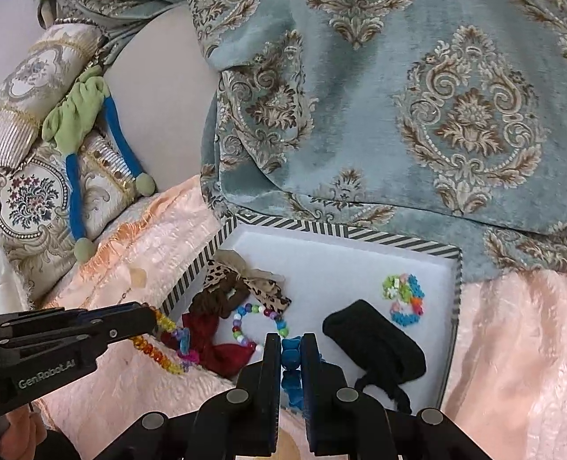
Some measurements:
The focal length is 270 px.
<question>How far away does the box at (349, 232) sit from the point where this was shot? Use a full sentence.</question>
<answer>The estimated depth of the box at (349, 232) from the camera is 34.7 centimetres.</answer>
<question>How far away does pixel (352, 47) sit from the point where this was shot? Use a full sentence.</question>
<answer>The estimated depth of pixel (352, 47) from the camera is 31.2 centimetres.</answer>
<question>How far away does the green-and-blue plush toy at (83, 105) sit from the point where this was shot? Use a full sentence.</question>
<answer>The estimated depth of the green-and-blue plush toy at (83, 105) from the camera is 63.0 centimetres.</answer>
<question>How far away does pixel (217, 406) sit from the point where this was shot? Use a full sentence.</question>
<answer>The estimated depth of pixel (217, 406) from the camera is 6.7 centimetres.</answer>
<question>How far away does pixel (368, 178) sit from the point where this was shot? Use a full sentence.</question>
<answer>The estimated depth of pixel (368, 178) from the camera is 38.0 centimetres.</answer>
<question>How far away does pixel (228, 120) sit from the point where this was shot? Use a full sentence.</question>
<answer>The estimated depth of pixel (228, 120) from the camera is 44.8 centimetres.</answer>
